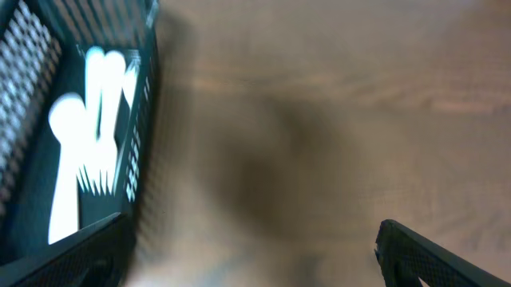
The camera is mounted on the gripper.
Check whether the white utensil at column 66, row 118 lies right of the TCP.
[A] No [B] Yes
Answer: A
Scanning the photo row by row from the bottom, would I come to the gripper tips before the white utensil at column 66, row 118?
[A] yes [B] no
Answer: A
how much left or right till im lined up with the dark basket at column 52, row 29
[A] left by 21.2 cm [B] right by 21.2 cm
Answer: A
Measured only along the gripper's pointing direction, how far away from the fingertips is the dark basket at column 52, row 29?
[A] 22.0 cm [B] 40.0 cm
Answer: A
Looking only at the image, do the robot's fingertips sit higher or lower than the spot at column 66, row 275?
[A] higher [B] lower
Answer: A
